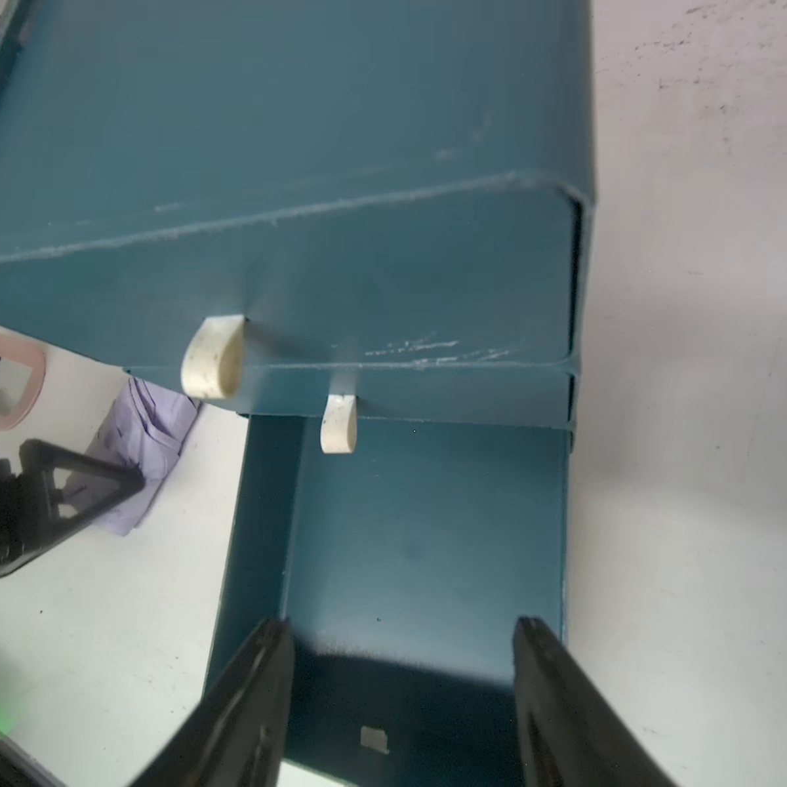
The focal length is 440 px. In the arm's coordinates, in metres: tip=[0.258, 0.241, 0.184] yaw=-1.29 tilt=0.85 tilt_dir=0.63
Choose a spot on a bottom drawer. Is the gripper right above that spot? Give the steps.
Bottom drawer: pixel (399, 545)
Going straight down, the gripper lands at: (502, 586)
Error right in the picture ~ -0.061 m
Error up in the picture ~ 0.020 m
Picture right, in the arm's axes = (cos(yaw), sin(yaw)) = (cos(-1.29), sin(-1.29)) = (0.277, -0.961)
Picture up, in the arm's axes = (-sin(yaw), cos(yaw)) = (0.961, 0.277)
Move = error right * picture right + error up * picture up = -0.061 * (0.277, -0.961) + 0.020 * (0.961, 0.277) = (0.002, 0.064) m
Goal = tip + move = (0.258, 0.241) + (0.002, 0.064) = (0.260, 0.305) m
Length of the move = sqrt(0.002**2 + 0.064**2) = 0.064 m
Lined up (within 0.02 m)? 0.064 >= 0.02, so no
